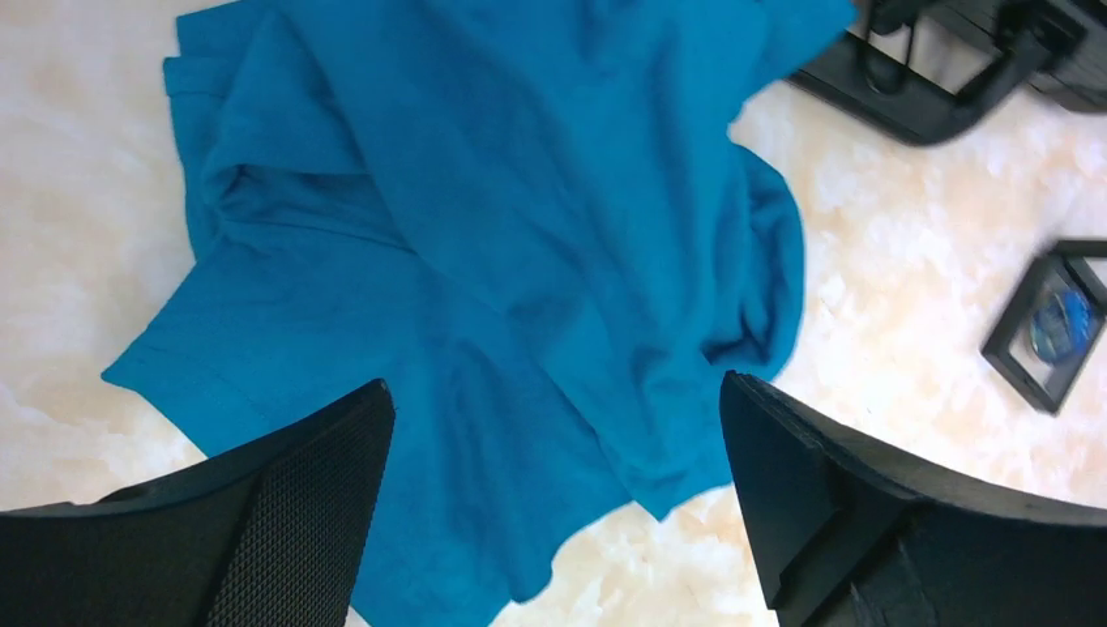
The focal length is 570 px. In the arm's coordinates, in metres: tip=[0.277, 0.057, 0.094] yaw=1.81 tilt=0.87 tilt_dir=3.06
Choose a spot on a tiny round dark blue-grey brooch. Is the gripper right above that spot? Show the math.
Tiny round dark blue-grey brooch: at (1063, 314)
Where the gripper would land: (495, 352)
Offset right in the picture ≈ 0.324 m
Offset up in the picture ≈ 0.011 m
Picture right, in the arm's axes = (cos(yaw), sin(yaw)) = (cos(1.81), sin(1.81)) = (-0.237, 0.972)
Picture up, in the arm's axes = (-sin(yaw), cos(yaw)) = (-0.972, -0.237)
Move = offset right × picture right + offset up × picture up = 0.324 × (-0.237, 0.972) + 0.011 × (-0.972, -0.237) = (-0.087, 0.312) m
Goal = tip + move = (0.277, 0.057) + (-0.087, 0.312) = (0.190, 0.369) m
Length of the move = √((-0.087)² + 0.312²) = 0.324 m
Lined up (within 0.02 m)? 0.324 ≥ 0.02, so no
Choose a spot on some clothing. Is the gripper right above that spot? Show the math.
Clothing: at (494, 231)
Where the gripper would land: (495, 352)
Offset right in the picture ≈ -0.006 m
Offset up in the picture ≈ 0.044 m
Picture right, in the arm's axes = (cos(yaw), sin(yaw)) = (cos(1.81), sin(1.81)) = (-0.237, 0.972)
Picture up, in the arm's axes = (-sin(yaw), cos(yaw)) = (-0.972, -0.237)
Move = offset right × picture right + offset up × picture up = -0.006 × (-0.237, 0.972) + 0.044 × (-0.972, -0.237) = (-0.041, -0.016) m
Goal = tip + move = (0.277, 0.057) + (-0.041, -0.016) = (0.236, 0.041) m
Length of the move = √((-0.041)² + (-0.016)²) = 0.044 m
Lined up (within 0.02 m)? 0.044 ≥ 0.02, so no
